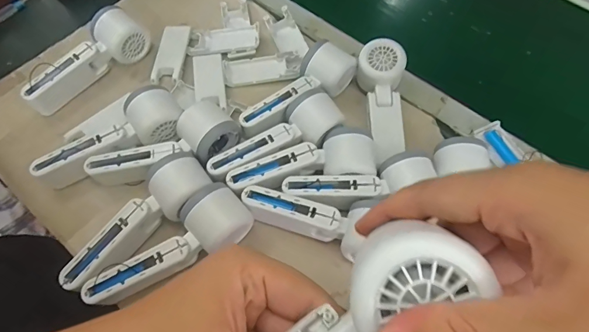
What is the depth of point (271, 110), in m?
0.442
